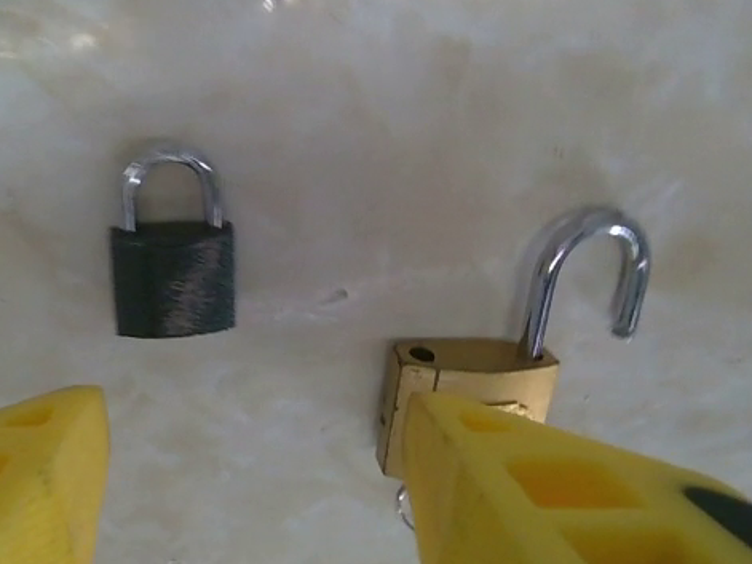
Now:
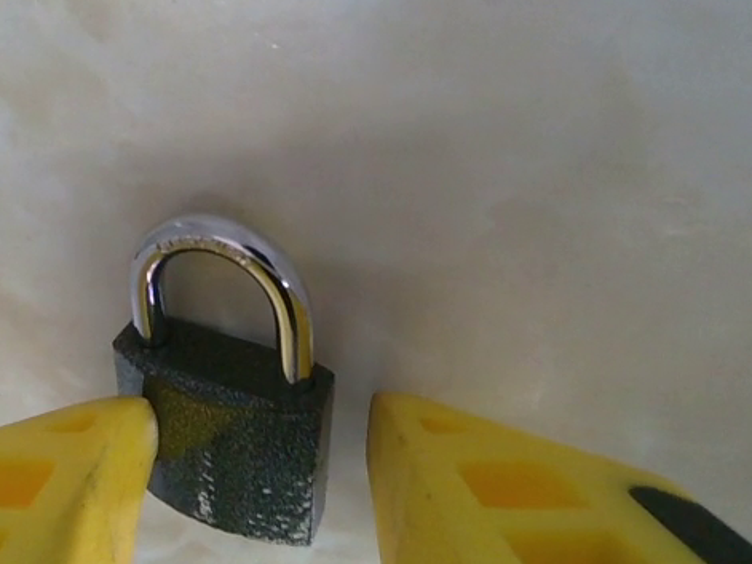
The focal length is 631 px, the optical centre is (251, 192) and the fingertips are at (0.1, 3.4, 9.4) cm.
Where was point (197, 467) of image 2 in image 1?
[169, 295]
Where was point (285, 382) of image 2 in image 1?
[215, 228]
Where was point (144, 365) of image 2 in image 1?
[134, 239]
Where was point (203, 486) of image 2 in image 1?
[175, 307]
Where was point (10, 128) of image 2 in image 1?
[46, 107]
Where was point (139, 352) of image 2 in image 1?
[129, 234]
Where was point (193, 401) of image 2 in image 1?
[167, 248]
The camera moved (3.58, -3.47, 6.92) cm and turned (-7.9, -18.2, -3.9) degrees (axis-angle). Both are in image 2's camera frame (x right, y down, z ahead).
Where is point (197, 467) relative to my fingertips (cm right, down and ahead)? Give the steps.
In image 1: (169, 295)
Lens distortion: small
With the camera's turn undone = (169, 295) rotated by (7.9, 18.2, 3.9) degrees = (367, 208)
Shift in y = 208 − 467 = -259 px
Pixels from centre = 208 − 192 = 16 px
Depth = (focal length × move down − pixels from centre × move ahead) / shift = (631 × (-3.47) − 16 × 6.92) / (-259) = (-2189.57 − 110.72) / (-259) = -2300.29 / (-259) = 8.9 cm
Right of the camera = (x − centre x) × depth / focal length = (197 − 251) × 8.9 / 631 = -0.8 cm
Down from the camera = (y − centre y) × depth / focal length = (467 − 192) × 8.9 / 631 = 3.9 cm
Offset = (right, down, depth) − fingertips = (-0.8, 3.9, 8.9) − (0.1, 3.4, 9.4) = (-0.9, 0.5, -0.5) cm
Between the fingers? yes
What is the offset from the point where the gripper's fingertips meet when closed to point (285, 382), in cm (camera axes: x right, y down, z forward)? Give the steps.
In image 1: (215, 228)
Lens distortion: small
With the camera's turn undone = (215, 228) rotated by (7.9, 18.2, 3.9) degrees = (420, 144)
Shift in y = 144 − 382 = -238 px
Pixels from centre = 144 − 192 = -48 px
Depth = (focal length × move down − pixels from centre × move ahead) / shift = (631 × (-3.47) − (-48) × 6.92) / (-238) = (-2189.57 − (-332.16)) / (-238) = -1857.41 / (-238) = 7.8 cm
Right of the camera = (x − centre x) × depth / focal length = (285 − 251) × 7.8 / 631 = 0.4 cm
Down from the camera = (y − centre y) × depth / focal length = (382 − 192) × 7.8 / 631 = 2.3 cm
Offset = (right, down, depth) − fingertips = (0.4, 2.3, 7.8) − (0.1, 3.4, 9.4) = (0.3, -1.1, -1.6) cm
Between the fingers? maybe
